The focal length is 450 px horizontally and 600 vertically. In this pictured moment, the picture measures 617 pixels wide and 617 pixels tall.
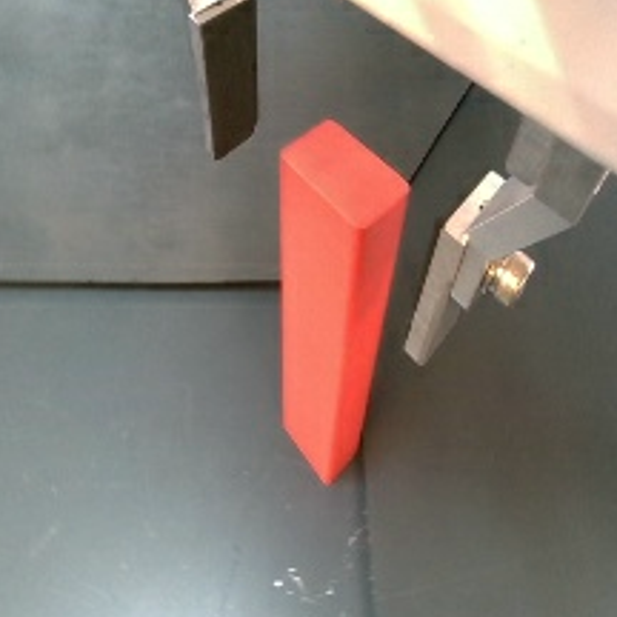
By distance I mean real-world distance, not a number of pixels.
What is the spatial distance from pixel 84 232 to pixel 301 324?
19.6 centimetres

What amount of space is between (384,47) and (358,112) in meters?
0.036

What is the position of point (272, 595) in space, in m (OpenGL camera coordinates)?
(-0.018, -0.110, -0.226)

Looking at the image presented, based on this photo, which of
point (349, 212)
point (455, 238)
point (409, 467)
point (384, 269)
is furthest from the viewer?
point (409, 467)

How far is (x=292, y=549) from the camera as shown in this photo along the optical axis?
23.8 centimetres

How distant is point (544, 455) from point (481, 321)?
0.061m

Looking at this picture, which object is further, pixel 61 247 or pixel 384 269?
pixel 61 247

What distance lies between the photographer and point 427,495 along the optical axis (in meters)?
0.219

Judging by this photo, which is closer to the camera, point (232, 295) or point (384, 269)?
point (384, 269)

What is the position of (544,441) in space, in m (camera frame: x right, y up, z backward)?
(0.099, -0.042, -0.191)

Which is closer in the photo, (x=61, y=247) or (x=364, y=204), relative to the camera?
(x=364, y=204)

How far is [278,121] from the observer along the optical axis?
0.995 feet

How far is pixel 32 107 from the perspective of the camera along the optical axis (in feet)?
0.971

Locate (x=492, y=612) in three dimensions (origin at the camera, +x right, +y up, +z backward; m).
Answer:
(0.074, -0.092, -0.181)

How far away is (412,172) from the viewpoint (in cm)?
31.1

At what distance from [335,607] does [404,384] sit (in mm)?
95

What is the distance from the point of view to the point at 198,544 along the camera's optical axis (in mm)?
237

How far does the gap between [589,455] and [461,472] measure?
5.3 cm

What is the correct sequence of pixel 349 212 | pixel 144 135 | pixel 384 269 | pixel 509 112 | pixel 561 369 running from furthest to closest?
1. pixel 144 135
2. pixel 509 112
3. pixel 561 369
4. pixel 384 269
5. pixel 349 212

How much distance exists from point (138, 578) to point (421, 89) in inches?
11.09

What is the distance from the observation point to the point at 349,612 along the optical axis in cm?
22.4

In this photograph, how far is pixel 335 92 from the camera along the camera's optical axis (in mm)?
302

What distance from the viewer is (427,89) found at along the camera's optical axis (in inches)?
11.96
